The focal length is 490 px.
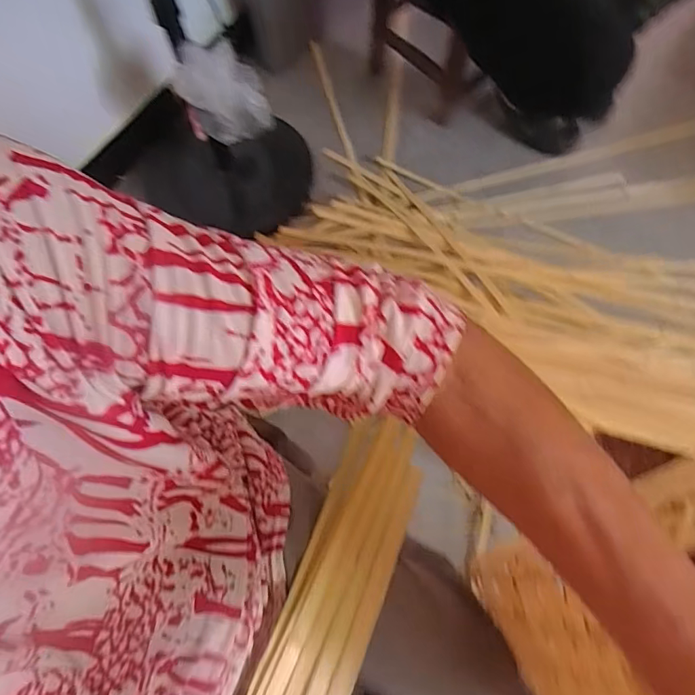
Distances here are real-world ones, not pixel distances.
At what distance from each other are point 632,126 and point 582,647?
4.118 ft

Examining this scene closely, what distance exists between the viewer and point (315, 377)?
23.2 cm

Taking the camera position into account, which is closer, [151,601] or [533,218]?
[151,601]

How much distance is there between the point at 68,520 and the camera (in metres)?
0.25

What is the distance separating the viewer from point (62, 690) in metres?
0.25

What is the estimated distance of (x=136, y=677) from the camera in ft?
0.98

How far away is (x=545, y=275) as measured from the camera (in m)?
0.99

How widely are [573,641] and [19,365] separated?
35.7cm

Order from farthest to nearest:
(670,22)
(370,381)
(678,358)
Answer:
(670,22)
(678,358)
(370,381)

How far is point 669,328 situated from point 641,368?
122 millimetres

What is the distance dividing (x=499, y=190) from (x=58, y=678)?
1101 millimetres

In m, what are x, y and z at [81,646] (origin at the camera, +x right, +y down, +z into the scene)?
(-0.148, 0.167, 0.273)

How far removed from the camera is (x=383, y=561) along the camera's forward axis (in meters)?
0.42

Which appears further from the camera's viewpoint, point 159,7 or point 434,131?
point 434,131

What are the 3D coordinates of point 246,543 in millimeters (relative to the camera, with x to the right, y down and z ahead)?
(-81, 156, 392)

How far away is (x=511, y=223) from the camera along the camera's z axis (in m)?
1.06

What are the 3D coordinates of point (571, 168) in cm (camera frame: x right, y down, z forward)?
(50.2, -40.0, 109.6)

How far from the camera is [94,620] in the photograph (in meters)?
0.28

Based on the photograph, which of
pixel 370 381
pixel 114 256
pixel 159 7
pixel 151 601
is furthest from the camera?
pixel 159 7

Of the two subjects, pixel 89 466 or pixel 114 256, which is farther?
pixel 89 466

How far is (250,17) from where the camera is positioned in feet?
3.61

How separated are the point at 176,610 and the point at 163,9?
0.88 metres

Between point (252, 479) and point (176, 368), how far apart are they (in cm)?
25.2
